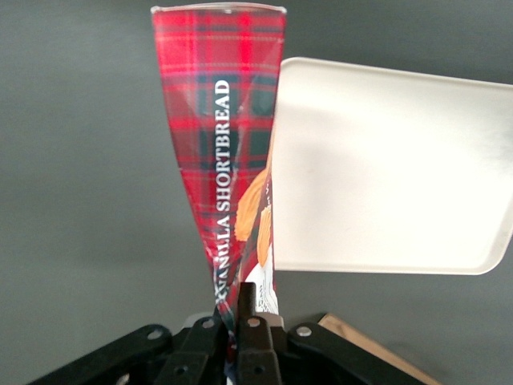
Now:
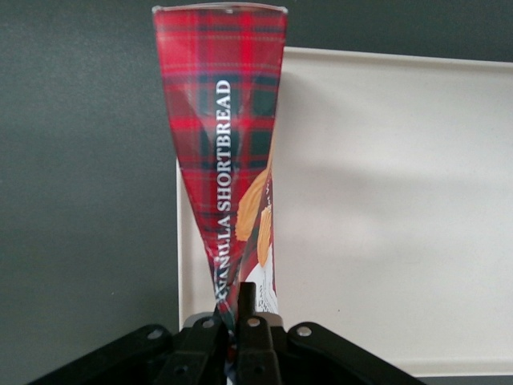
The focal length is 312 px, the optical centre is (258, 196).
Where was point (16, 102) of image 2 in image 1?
hidden
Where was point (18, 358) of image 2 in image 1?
[145, 250]
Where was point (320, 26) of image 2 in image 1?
[352, 49]
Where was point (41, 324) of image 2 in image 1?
[161, 229]
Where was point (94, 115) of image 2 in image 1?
hidden
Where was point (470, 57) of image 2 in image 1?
[441, 73]
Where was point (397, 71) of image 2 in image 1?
[396, 80]
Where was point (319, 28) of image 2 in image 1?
[352, 50]
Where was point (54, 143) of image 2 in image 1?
hidden
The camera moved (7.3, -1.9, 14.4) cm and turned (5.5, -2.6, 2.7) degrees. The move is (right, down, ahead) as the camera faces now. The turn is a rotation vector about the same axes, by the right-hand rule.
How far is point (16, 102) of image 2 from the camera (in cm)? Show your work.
In image 1: hidden, so can't triangulate
Estimated depth ≈ 21.3 cm
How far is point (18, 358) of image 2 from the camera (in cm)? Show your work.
In image 1: (145, 250)
Lens distortion: small
Corrected for the turn = (145, 250) rotated by (-5.5, 2.6, -2.7) degrees = (162, 285)
Parallax in x = 162 - 18 = 144 px
Pixels from centre = 162 - 258 = -96 px
Depth = (focal length × move right - pixels from centre × move ahead) / parallax = (312 × 7.3 - (-96) × 14.4) / 144 = (2277.6 - (-1382.4)) / 144 = 3660 / 144 = 25.4 cm
